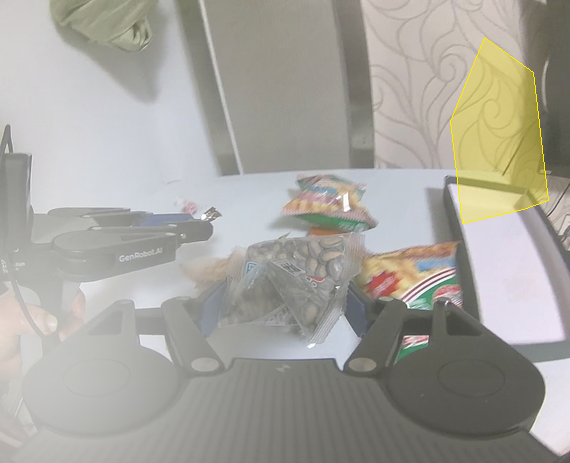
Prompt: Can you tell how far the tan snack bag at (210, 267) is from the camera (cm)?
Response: It's 27.6 cm away.

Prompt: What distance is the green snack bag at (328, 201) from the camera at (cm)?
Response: Depth: 31.9 cm.

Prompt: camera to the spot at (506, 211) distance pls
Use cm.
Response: About 33.4 cm.

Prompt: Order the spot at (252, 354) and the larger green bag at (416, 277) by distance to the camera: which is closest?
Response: It looks like the larger green bag at (416, 277) is nearer.

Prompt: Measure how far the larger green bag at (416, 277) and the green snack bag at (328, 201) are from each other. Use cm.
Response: About 16.0 cm.

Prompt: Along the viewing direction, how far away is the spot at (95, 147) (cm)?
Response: 48.6 cm.

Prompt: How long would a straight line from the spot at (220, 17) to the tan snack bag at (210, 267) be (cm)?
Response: Just about 52.0 cm.

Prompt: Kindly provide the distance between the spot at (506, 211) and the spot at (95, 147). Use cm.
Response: Close to 84.0 cm.

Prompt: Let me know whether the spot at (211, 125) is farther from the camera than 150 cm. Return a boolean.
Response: false

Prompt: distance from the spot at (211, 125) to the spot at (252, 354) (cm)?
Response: Best guess: 53.5 cm.

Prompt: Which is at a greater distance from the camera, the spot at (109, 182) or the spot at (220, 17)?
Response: The farther one is the spot at (109, 182).

